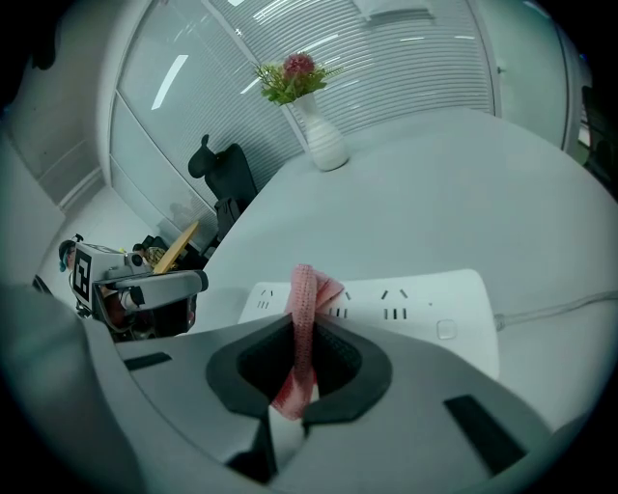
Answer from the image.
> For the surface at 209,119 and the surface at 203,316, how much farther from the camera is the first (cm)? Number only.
45.2
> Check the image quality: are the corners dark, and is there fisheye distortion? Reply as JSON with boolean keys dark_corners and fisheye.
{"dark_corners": true, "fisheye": true}
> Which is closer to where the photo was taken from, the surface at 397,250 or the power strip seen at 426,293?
power strip seen at 426,293
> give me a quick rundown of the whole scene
A gripper is holding a piece of pink fabric over a pale table, with a white power strip just beyond it. A white vase of flowers stands farther back near a glass partition with blinds. Off to the left, beside the table, there's another piece of robotic-looking equipment and a dark chair.
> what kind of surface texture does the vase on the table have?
Ridged, with raised lines
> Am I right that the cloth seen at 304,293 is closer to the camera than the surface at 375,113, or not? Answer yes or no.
yes
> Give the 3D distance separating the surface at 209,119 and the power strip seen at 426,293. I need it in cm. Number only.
127.8
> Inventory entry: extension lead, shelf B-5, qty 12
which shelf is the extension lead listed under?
B-5
